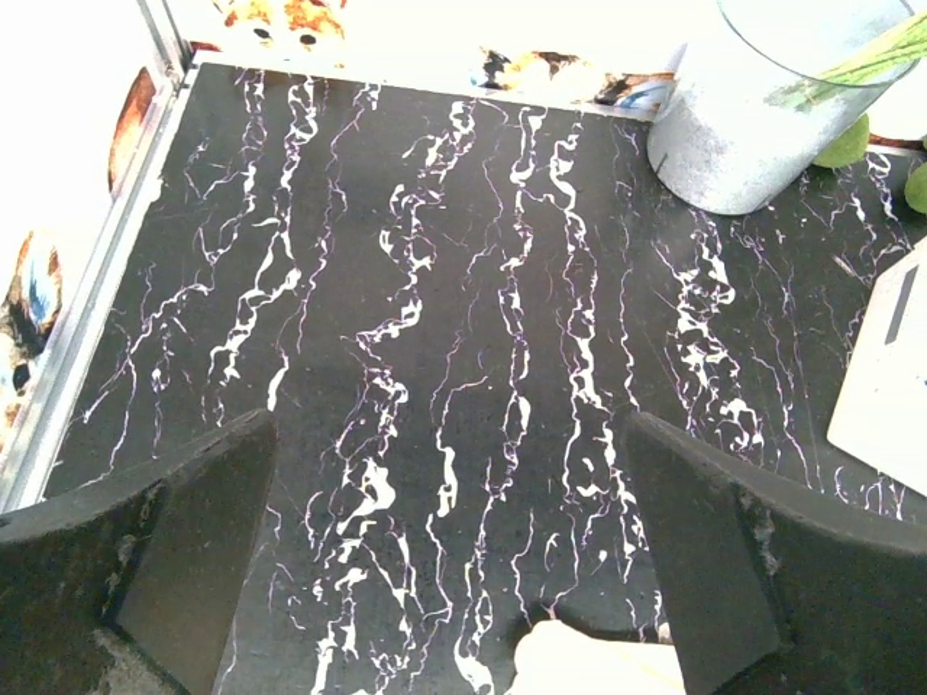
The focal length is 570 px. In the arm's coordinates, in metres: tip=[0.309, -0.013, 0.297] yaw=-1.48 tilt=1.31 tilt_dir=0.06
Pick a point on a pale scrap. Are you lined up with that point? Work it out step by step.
Pale scrap: at (594, 665)
Where the gripper would land if it went straight down: (406, 548)
Offset right in the picture ~ 0.123 m
Offset up in the picture ~ -0.073 m
Picture right, in the arm's axes = (cos(yaw), sin(yaw)) = (cos(-1.48), sin(-1.48)) = (0.091, -0.996)
Picture up, in the arm's axes = (-sin(yaw), cos(yaw)) = (0.996, 0.091)
Move = offset right * picture right + offset up * picture up = 0.123 * (0.091, -0.996) + (-0.073) * (0.996, 0.091) = (-0.062, -0.129) m
New position = tip + move = (0.309, -0.013) + (-0.062, -0.129) = (0.247, -0.142) m
Distance to move = sqrt((-0.062)**2 + (-0.129)**2) = 0.143 m
Lined up (within 0.02 m)? 0.143 >= 0.02, so no
